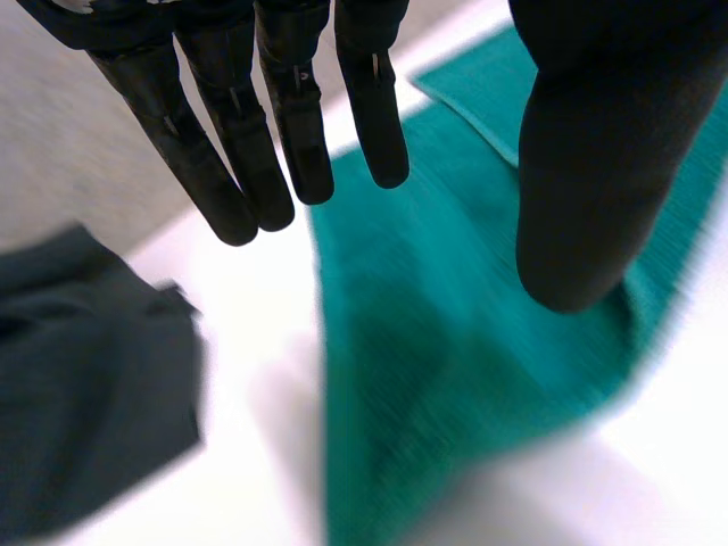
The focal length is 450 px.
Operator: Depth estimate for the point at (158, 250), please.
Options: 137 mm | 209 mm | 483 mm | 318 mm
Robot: 483 mm
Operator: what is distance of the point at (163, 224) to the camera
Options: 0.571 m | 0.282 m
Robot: 0.571 m
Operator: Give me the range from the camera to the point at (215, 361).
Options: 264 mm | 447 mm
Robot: 264 mm
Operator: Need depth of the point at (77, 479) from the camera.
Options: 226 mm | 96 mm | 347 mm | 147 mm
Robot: 226 mm
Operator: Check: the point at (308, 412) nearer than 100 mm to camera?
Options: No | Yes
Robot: No
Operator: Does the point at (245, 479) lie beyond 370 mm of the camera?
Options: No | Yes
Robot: No
